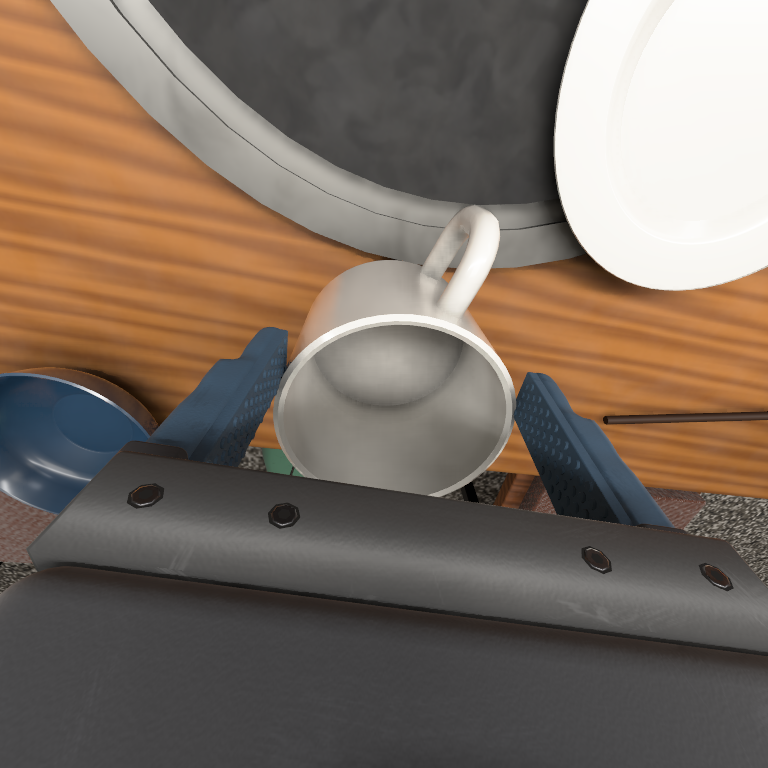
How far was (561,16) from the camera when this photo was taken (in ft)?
0.763

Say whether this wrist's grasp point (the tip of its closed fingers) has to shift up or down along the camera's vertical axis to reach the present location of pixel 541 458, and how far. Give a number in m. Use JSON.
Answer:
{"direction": "down", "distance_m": 0.030}

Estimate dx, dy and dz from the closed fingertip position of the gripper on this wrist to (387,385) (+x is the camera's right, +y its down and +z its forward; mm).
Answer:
(-6, 6, 83)

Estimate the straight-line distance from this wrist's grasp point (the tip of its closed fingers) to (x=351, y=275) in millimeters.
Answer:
62

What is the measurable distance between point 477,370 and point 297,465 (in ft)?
0.329

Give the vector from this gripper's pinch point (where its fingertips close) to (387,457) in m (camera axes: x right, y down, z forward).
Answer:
(-0.007, 0.045, 0.053)

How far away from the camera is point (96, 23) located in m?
0.232

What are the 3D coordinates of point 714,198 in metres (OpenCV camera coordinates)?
(0.251, -0.141, 0.287)

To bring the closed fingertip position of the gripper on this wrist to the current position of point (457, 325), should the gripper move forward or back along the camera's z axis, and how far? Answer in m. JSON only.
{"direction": "back", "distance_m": 0.019}

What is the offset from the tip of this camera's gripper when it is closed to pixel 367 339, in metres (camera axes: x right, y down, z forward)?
(-0.018, -0.021, 0.065)

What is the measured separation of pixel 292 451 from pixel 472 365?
0.103m

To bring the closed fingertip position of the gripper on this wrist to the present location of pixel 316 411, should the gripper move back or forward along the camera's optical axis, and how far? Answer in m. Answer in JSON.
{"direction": "forward", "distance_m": 0.049}

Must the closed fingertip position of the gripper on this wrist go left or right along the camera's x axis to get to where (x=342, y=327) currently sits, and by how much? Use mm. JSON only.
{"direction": "left", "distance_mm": 23}

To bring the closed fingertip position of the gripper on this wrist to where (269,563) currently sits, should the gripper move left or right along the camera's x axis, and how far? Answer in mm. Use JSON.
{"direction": "left", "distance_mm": 24}

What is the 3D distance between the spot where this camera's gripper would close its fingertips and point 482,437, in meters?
0.055

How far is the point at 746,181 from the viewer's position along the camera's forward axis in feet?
0.923

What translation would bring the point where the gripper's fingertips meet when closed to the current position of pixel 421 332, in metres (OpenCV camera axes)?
(0.013, -0.025, 0.063)

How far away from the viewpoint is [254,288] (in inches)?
13.32

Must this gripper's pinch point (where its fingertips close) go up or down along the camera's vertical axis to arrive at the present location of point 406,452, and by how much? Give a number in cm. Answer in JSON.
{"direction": "down", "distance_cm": 4.2}

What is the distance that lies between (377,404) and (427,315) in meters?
0.118
